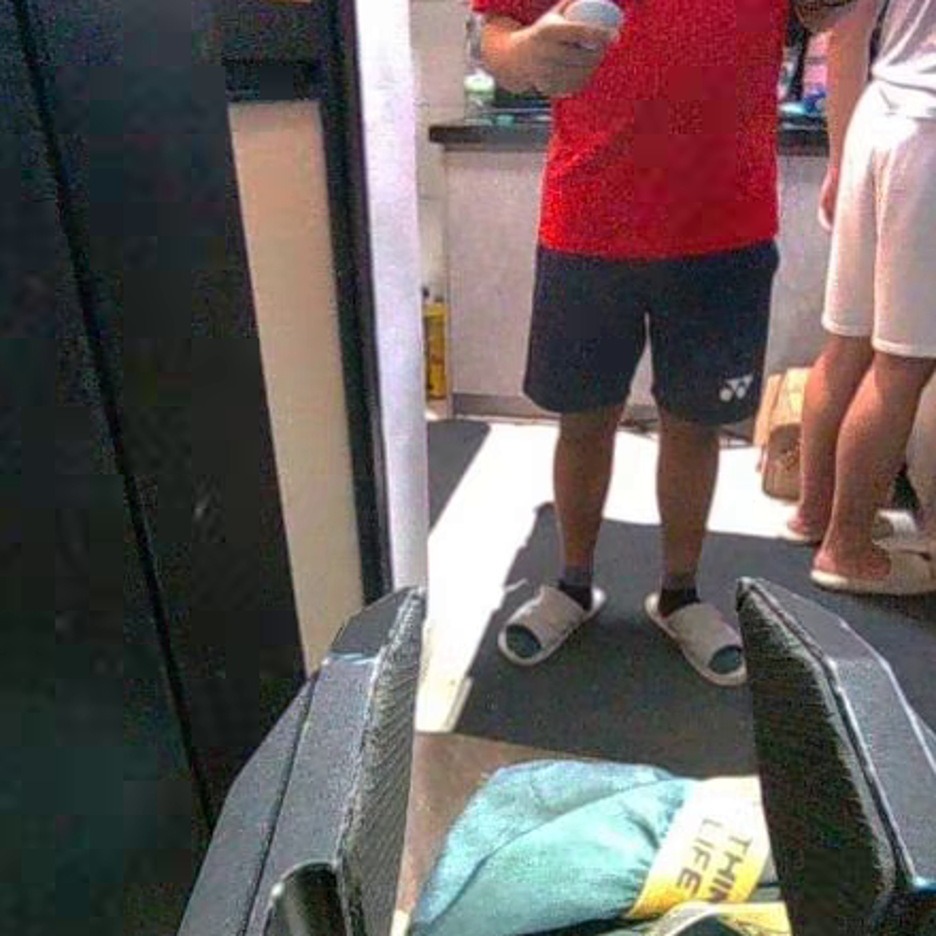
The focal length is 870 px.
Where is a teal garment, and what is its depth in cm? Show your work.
Location: (552, 849)
Edge pixels: (418, 904), (696, 786)
Size in the image = sqrt((696 - 418)^2 + (904 - 786)^2) = 302 px
Physical size: about 11.6 cm
Depth = focal length * physical size / size in the image = 870 * 11.6 / 302 = 33.4 cm
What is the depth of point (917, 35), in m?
1.335
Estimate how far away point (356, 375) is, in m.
1.086
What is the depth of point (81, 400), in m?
0.255
